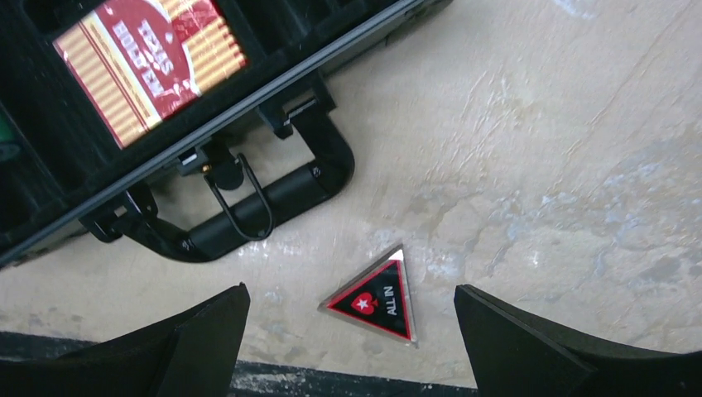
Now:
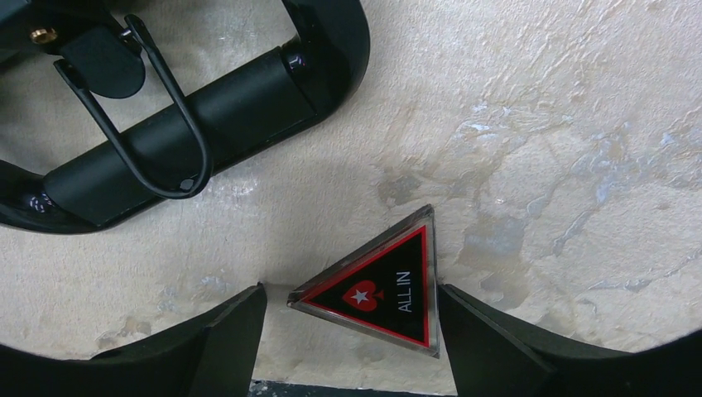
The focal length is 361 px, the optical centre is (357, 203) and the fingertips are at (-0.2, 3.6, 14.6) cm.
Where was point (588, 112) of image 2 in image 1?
[491, 185]
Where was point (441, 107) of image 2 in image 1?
[402, 186]
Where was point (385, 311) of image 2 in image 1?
[379, 314]
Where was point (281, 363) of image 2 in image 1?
[313, 354]
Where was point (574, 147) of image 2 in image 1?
[487, 206]
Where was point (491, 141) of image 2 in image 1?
[434, 204]
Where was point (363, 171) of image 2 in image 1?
[359, 225]
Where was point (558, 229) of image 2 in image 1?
[487, 259]
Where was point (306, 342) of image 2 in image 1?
[330, 338]
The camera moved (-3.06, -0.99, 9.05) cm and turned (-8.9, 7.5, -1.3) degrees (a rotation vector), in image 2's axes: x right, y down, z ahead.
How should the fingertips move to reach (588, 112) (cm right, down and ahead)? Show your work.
Match in image 1: (491, 185)
Lens distortion: small
With the camera's turn undone = (491, 185) rotated by (8.9, -7.5, 1.3) degrees = (442, 132)
Shift in x = 442 - 588 = -146 px
Pixels from centre = 442 - 357 = 85 px
Depth = (focal length × move right - pixels from centre × move ahead) / shift = (361 × (-3.06) - 85 × 9.05) / (-146) = (-1104.66 - 769.25) / (-146) = -1873.91 / (-146) = 12.8 cm
Right of the camera = (x - centre x) × depth / focal length = (588 - 357) × 12.8 / 361 = 8.2 cm
Down from the camera = (y - centre y) × depth / focal length = (112 - 203) × 12.8 / 361 = -3.2 cm
Offset = (right, down, depth) - fingertips = (8.2, -3.2, 12.8) - (-0.2, 3.6, 14.6) = (8.4, -6.8, -1.8) cm
Would closing now pinch that exact spot? no
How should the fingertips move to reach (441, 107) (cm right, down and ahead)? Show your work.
Match in image 1: (402, 186)
Lens distortion: small
With the camera's turn undone = (402, 186) rotated by (8.9, -7.5, 1.3) degrees = (356, 130)
Shift in x = 356 - 441 = -85 px
Pixels from centre = 356 - 357 = -1 px
Depth = (focal length × move right - pixels from centre × move ahead) / shift = (361 × (-3.06) - (-1) × 9.05) / (-85) = (-1104.66 - (-9.05)) / (-85) = -1095.61 / (-85) = 12.9 cm
Right of the camera = (x - centre x) × depth / focal length = (441 - 357) × 12.9 / 361 = 3.0 cm
Down from the camera = (y - centre y) × depth / focal length = (107 - 203) × 12.9 / 361 = -3.4 cm
Offset = (right, down, depth) - fingertips = (3.0, -3.4, 12.9) - (-0.2, 3.6, 14.6) = (3.2, -7.0, -1.7) cm
Would closing now pinch that exact spot? no
